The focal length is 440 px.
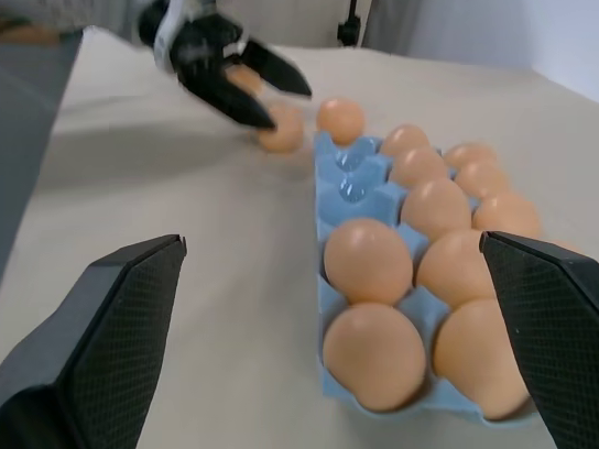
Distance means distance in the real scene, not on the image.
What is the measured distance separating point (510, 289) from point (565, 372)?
0.85 inches

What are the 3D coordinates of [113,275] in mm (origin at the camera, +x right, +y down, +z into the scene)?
(-30, 8, 72)

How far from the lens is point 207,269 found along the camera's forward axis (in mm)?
240

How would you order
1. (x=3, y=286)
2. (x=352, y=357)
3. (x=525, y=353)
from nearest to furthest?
(x=525, y=353) < (x=352, y=357) < (x=3, y=286)

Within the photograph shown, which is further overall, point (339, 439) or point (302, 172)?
point (302, 172)

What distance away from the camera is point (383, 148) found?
0.33 m

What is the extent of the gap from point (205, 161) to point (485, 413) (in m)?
0.26

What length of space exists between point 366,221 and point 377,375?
0.08 meters

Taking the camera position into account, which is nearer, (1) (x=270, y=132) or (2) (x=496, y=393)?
(2) (x=496, y=393)

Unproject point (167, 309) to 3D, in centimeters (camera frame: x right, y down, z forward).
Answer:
(-2.7, 1.8, 9.1)

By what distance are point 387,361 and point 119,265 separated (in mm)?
116

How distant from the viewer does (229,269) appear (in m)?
0.24

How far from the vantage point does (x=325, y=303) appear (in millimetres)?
190

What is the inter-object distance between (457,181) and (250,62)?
21.9 centimetres

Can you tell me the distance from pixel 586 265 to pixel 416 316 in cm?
11.9

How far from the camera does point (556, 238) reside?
1.069ft

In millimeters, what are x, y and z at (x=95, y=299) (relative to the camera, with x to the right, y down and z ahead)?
(-31, 11, 67)

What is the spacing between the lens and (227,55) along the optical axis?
37.3 centimetres

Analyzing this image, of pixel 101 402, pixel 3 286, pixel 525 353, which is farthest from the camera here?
pixel 3 286

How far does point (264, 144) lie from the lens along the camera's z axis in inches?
14.20

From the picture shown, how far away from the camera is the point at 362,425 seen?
0.18 meters

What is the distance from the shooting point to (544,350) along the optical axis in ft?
0.25
